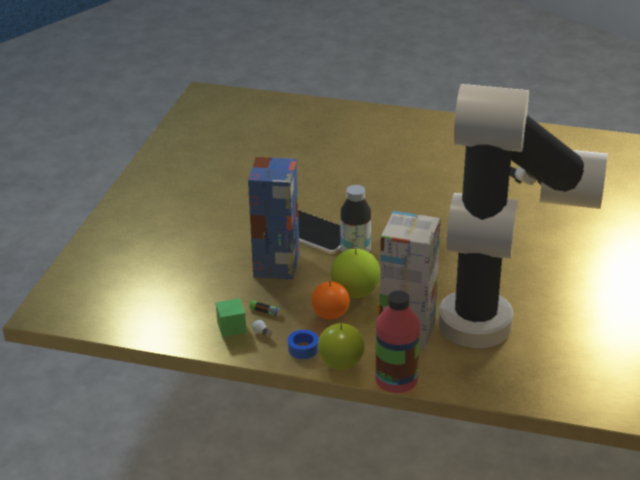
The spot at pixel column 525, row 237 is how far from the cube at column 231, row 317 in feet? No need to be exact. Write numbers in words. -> two feet
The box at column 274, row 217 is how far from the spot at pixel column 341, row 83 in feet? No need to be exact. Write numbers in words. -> seven feet
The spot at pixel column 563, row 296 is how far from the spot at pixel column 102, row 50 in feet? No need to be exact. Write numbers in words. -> eight feet
